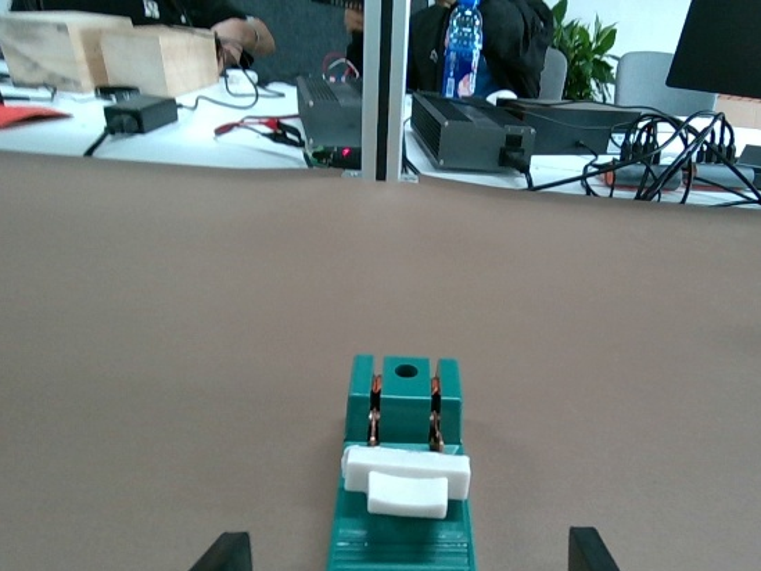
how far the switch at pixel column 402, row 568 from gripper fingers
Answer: around 16 mm
